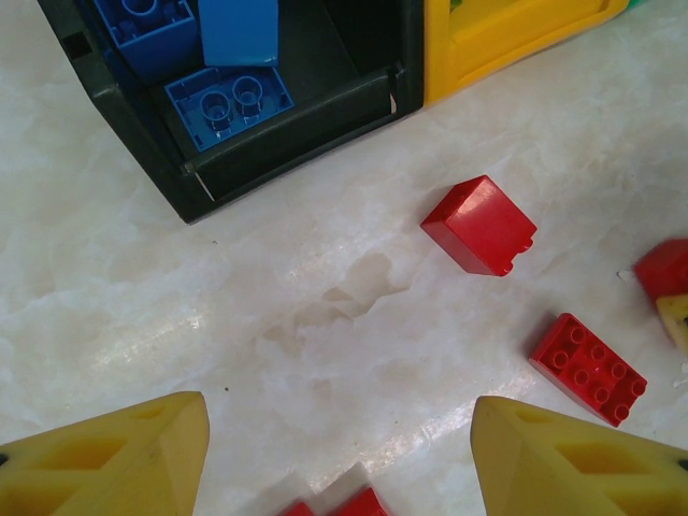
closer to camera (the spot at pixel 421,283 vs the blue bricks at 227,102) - the blue bricks at 227,102
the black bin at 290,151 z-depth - 7.1 inches
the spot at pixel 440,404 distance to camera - 9.1 inches
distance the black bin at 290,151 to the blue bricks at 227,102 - 1.5 inches
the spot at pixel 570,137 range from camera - 9.5 inches
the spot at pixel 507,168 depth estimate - 9.3 inches
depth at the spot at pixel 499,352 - 9.3 inches
